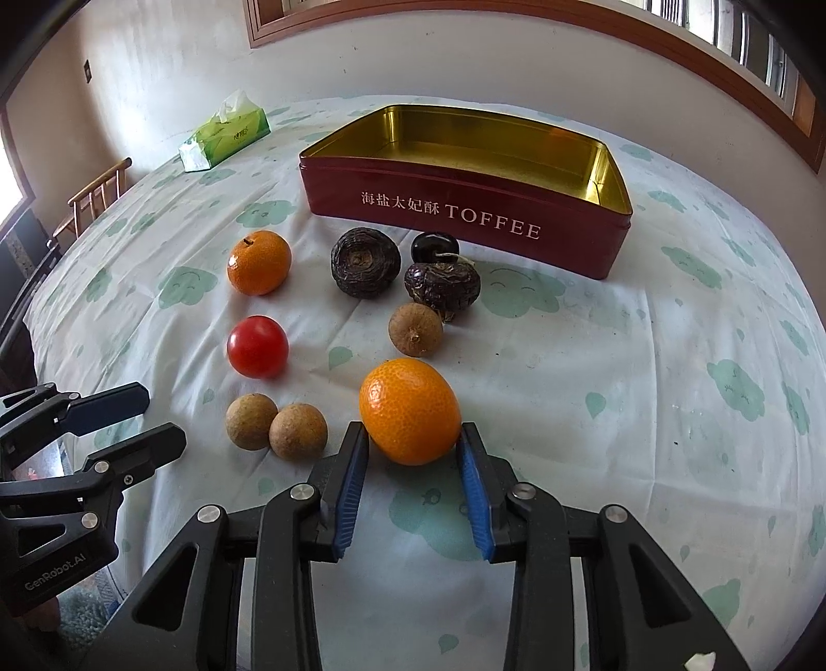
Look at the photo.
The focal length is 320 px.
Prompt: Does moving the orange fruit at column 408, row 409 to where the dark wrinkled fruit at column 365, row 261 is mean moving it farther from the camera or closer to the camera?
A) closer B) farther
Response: B

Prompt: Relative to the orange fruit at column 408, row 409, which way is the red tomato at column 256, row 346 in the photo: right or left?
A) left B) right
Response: A

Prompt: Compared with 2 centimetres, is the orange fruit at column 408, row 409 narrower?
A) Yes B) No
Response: B

